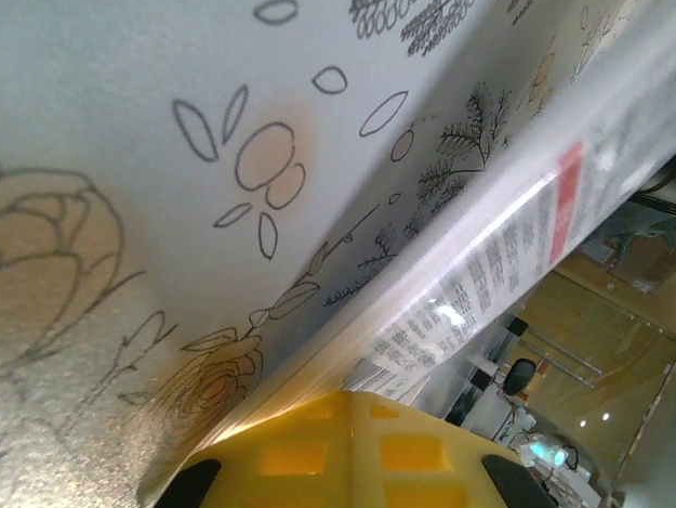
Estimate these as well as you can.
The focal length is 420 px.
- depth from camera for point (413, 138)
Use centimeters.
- About 7.5 centimetres from the camera.
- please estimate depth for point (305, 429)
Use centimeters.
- About 7.2 centimetres from the camera.
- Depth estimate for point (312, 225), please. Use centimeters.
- About 6.4 centimetres from the camera.
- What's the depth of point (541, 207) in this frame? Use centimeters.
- Its depth is about 8.5 centimetres.
